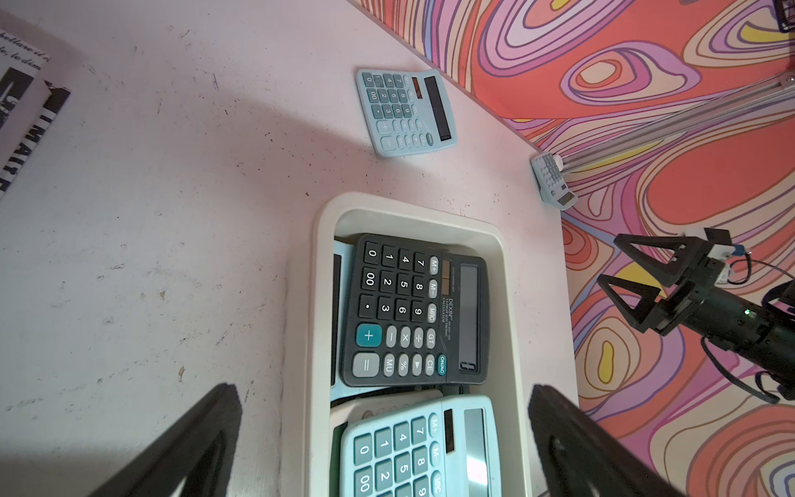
A robot ignoring depth compares the image sizes of the black calculator near column 415, row 337 and the light blue calculator near column 404, row 99. Would it underestimate or overestimate the true size of the black calculator near column 415, row 337 relative to the light blue calculator near column 404, row 99?
Answer: Overestimate.
When a scanner sweeps this picture from top to bottom, does it reach the light blue calculator near column 404, row 99 earlier than the black calculator near column 415, row 337?
Answer: Yes.
Which would a tape measure from the camera show a smaller reading for, the black calculator near column 415, row 337 or the light blue calculator near column 404, row 99?
Answer: The black calculator.
In a coordinate system for this image where y increases upward, would the black calculator near column 415, row 337 get a higher y value than the light blue calculator near column 404, row 99?
Answer: No.
